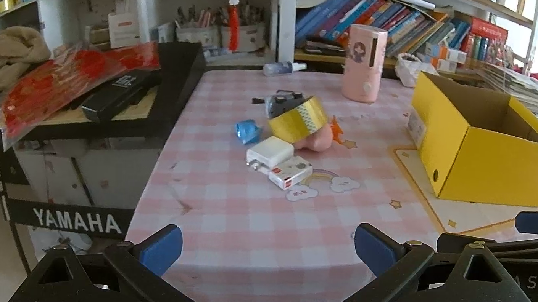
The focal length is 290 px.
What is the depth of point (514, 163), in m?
0.287
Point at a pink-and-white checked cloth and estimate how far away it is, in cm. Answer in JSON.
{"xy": [259, 243], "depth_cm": 28.9}
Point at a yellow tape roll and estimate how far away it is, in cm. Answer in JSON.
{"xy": [301, 121], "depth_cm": 38.5}
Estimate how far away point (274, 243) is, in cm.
28.9
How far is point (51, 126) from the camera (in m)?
0.475
